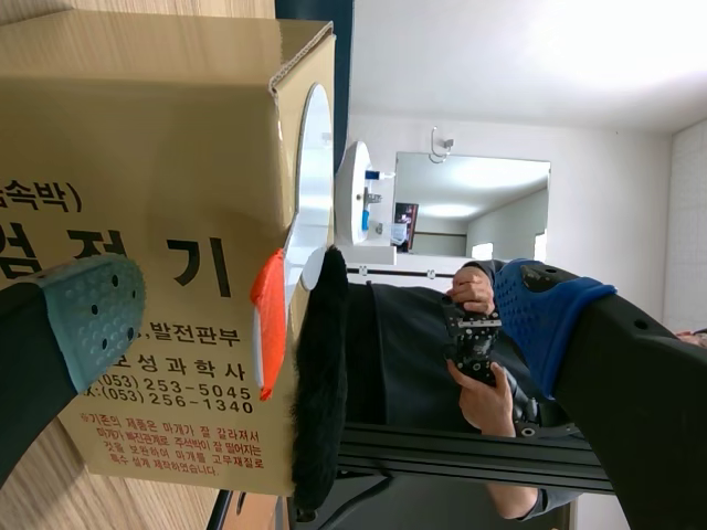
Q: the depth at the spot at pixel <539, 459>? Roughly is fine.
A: Approx. 763 millimetres
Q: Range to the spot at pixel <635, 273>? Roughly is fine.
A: Approx. 2394 millimetres
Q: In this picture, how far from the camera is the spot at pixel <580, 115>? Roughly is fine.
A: Approx. 2317 millimetres
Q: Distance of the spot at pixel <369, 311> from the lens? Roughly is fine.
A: Approx. 908 millimetres
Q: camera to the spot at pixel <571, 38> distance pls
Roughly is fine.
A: Approx. 1687 millimetres
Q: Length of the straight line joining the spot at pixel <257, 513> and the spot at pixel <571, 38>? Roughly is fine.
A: Approx. 1926 millimetres
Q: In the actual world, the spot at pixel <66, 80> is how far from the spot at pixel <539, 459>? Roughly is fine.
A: Approx. 865 millimetres
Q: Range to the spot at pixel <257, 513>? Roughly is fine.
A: Approx. 511 millimetres
